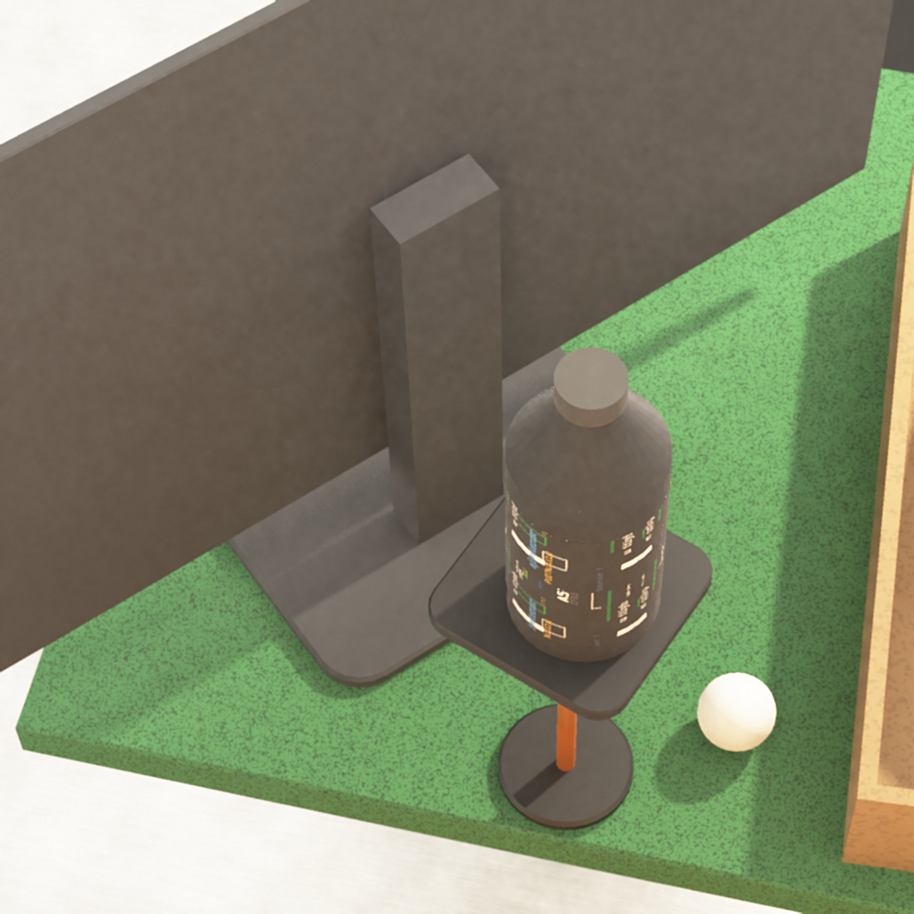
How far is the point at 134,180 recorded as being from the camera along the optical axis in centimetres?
112.9

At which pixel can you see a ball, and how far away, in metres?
(736, 712), 1.374 metres

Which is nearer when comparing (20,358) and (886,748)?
(20,358)

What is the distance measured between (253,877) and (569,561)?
1154mm

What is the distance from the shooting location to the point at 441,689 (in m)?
1.427

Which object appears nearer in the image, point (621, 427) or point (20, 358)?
point (621, 427)

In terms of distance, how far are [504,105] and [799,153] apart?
25.8cm

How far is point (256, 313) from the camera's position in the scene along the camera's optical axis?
1.255m

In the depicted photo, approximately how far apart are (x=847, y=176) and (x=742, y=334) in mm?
108

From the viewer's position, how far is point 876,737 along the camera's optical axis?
1324 mm

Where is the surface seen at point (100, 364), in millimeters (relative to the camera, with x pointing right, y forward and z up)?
(-159, 1211, 41)

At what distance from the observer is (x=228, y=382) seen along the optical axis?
4.212ft

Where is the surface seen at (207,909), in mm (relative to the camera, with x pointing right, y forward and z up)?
(-203, 2222, -370)

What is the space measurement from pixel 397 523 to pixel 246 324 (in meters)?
0.242

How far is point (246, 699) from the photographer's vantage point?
1.426 m

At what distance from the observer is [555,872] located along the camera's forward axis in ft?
7.328

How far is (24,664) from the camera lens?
234.7 cm

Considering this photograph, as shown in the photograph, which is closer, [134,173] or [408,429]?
[134,173]
